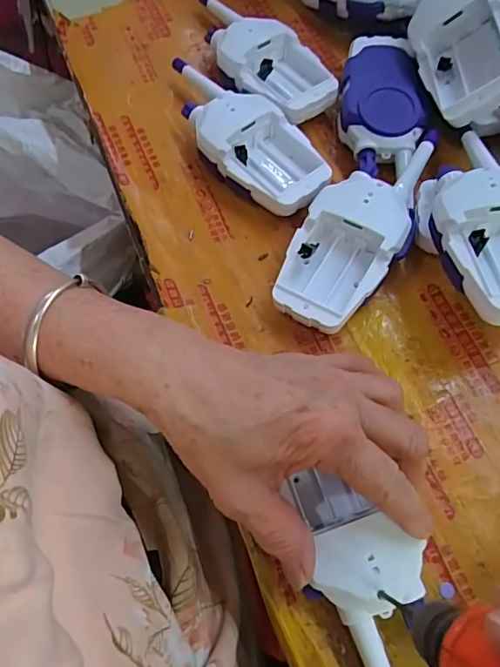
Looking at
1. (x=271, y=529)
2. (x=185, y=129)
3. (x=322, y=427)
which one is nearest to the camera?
(x=322, y=427)

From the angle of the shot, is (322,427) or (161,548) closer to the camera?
(322,427)

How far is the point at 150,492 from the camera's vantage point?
27.6cm

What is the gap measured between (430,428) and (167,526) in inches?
6.44

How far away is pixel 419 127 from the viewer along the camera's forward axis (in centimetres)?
34.9

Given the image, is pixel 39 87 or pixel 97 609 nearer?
pixel 97 609

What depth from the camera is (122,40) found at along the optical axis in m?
0.440

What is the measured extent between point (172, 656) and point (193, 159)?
319 millimetres

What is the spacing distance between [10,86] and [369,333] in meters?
0.455

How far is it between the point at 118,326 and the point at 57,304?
1.51 inches

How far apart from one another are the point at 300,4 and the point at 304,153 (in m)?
0.196

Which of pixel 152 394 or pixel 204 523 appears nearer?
pixel 152 394

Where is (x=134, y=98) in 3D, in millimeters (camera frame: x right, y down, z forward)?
(-102, -208, 432)

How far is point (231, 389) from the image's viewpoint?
0.214 metres

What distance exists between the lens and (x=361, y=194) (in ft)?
1.034

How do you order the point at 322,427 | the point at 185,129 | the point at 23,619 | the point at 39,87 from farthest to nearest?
the point at 39,87
the point at 185,129
the point at 322,427
the point at 23,619

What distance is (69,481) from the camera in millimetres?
224

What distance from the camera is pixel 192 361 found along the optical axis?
0.223 meters

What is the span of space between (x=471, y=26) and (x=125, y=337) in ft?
1.040

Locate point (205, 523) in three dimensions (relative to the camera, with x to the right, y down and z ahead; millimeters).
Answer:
(-28, 121, 309)

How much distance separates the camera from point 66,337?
22.9cm

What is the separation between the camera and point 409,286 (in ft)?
1.086

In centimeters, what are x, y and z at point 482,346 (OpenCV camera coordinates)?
(14.8, 0.8, 31.1)
